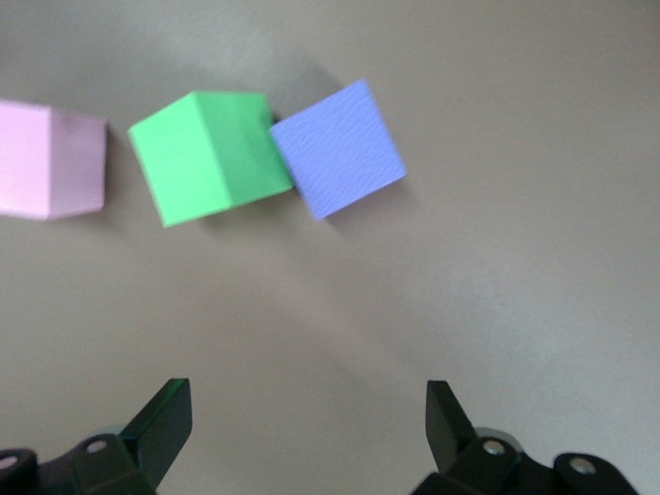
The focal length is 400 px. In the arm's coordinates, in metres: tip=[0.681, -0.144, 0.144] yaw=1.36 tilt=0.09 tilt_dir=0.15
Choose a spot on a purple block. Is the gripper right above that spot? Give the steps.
Purple block: at (52, 146)
Going straight down, the gripper lands at: (313, 299)
Offset right in the image ≈ -0.149 m
Offset up in the image ≈ 0.113 m
Image right, in the arm's axes = (cos(yaw), sin(yaw)) = (cos(1.36), sin(1.36)) = (0.209, 0.978)
Image up, in the arm's axes = (-sin(yaw), cos(yaw)) = (-0.978, 0.209)
Move = offset right · image right + offset up · image up = -0.149 · (0.209, 0.978) + 0.113 · (-0.978, 0.209) = (-0.142, -0.122) m
Target = tip + move = (0.681, -0.144) + (-0.142, -0.122) = (0.539, -0.266) m
Distance to move = √((-0.142)² + (-0.122)²) = 0.187 m
Lined up (within 0.02 m)? 0.187 ≥ 0.02, so no
